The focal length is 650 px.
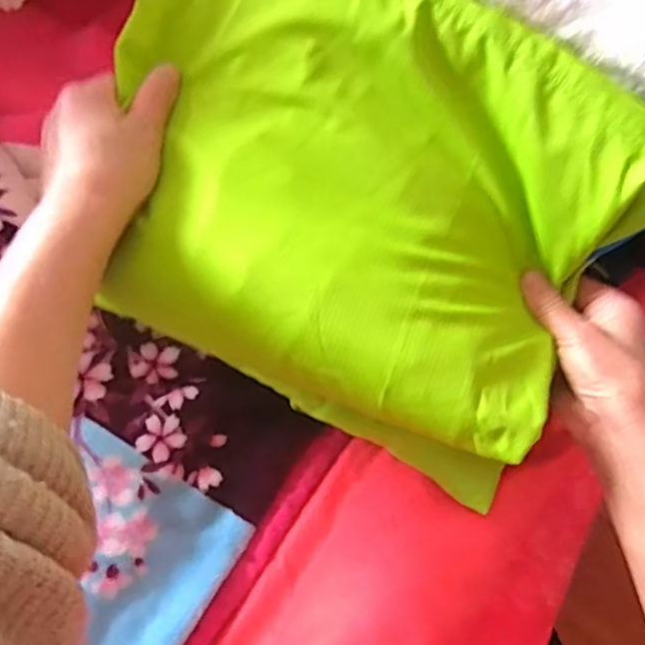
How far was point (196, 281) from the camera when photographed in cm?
35.1

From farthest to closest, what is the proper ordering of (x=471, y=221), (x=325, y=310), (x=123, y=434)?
(x=123, y=434), (x=471, y=221), (x=325, y=310)

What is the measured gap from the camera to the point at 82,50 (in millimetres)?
517

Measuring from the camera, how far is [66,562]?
9.41 inches

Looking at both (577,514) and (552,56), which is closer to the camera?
(552,56)

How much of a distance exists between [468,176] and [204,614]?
0.322m

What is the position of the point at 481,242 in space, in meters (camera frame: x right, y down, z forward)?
(0.095, -0.047, 0.387)

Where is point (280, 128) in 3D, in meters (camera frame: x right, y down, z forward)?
(-0.023, -0.111, 0.382)

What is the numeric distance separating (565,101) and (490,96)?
4.3 cm

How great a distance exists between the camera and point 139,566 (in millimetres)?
410

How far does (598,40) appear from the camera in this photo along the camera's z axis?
0.370 m

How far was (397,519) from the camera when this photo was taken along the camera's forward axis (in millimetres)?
417

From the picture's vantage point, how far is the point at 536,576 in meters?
0.426

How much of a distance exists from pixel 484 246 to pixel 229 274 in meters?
0.152

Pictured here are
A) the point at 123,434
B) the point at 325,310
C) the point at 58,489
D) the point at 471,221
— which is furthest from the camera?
the point at 123,434

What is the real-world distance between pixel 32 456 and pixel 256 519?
0.736 ft

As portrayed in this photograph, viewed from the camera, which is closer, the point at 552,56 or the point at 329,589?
the point at 552,56

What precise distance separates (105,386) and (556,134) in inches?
12.78

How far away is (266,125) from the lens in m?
0.385

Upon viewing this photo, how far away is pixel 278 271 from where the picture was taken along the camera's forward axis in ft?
1.141

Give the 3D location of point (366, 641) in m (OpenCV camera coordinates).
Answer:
(0.027, 0.197, 0.388)

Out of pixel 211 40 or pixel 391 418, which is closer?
pixel 391 418

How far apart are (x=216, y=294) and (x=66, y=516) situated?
14.3 centimetres
